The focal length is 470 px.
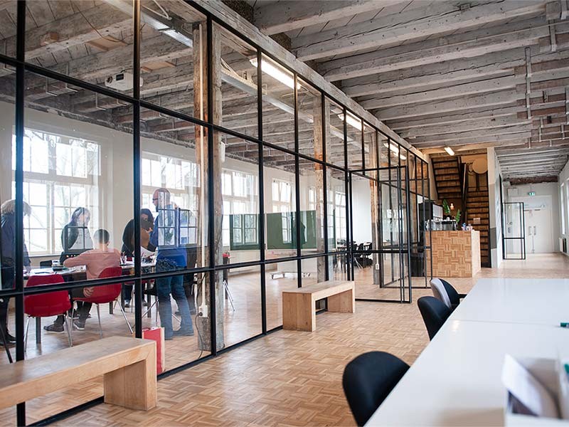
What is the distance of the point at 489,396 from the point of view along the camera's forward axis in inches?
56.6

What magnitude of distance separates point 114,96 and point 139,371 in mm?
2119

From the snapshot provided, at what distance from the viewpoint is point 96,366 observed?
2.91m

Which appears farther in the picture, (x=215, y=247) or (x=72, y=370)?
(x=215, y=247)

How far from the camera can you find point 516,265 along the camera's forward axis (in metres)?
15.9

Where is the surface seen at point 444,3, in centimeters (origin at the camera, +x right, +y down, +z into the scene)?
(197, -258, 580)

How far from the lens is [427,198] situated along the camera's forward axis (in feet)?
48.8

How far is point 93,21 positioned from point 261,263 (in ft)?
10.1

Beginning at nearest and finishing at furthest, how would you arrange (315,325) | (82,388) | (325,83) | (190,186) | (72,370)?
(72,370) < (82,388) < (190,186) < (315,325) < (325,83)

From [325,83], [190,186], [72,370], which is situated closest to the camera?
[72,370]

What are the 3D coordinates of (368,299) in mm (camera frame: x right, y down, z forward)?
(1467, 1505, 8281)

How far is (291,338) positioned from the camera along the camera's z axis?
5418mm

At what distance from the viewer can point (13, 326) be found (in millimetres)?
2986

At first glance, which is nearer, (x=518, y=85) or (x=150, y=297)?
(x=150, y=297)

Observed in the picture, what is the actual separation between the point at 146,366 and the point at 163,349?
964mm

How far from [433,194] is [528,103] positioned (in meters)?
9.01

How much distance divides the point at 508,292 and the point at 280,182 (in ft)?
11.0

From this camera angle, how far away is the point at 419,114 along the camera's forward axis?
10328mm

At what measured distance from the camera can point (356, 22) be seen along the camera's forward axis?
632cm

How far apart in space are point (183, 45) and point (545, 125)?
10.1m

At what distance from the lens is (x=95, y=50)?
342 cm

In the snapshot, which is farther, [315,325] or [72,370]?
[315,325]

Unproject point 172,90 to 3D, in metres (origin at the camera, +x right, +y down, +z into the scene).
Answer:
(-1.03, -1.14, 4.36)
